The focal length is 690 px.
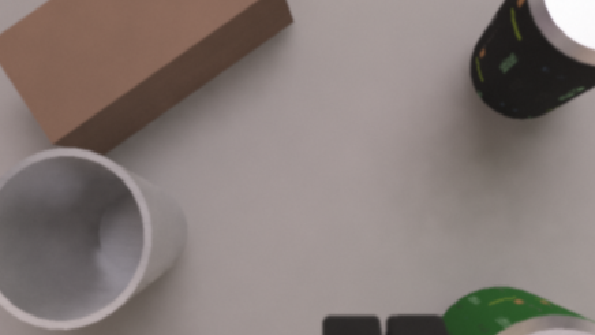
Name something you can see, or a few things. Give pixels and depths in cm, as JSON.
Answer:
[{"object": "block", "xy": [143, 30], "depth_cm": 31.0}, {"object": "cup", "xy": [74, 237], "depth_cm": 33.9}, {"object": "can", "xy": [580, 14], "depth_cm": 22.0}]

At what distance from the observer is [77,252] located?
33.8 cm

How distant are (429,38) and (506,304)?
146 mm

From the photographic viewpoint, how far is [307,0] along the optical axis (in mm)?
366

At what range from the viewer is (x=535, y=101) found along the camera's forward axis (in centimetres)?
29.6

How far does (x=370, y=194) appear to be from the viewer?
0.355 m

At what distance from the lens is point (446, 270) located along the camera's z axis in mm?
349

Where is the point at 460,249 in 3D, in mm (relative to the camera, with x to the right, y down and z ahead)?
(83, 42, 349)

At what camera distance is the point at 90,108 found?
31.0cm

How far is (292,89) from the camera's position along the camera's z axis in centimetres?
36.3

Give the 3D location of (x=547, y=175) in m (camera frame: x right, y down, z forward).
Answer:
(0.128, 0.004, 0.347)

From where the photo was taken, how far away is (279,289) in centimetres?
35.6
